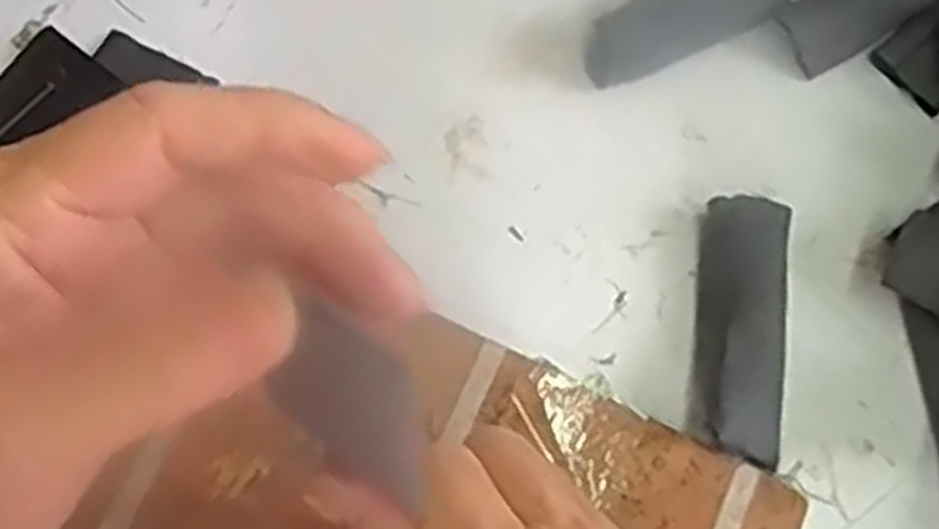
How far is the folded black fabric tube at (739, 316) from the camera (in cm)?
43.1
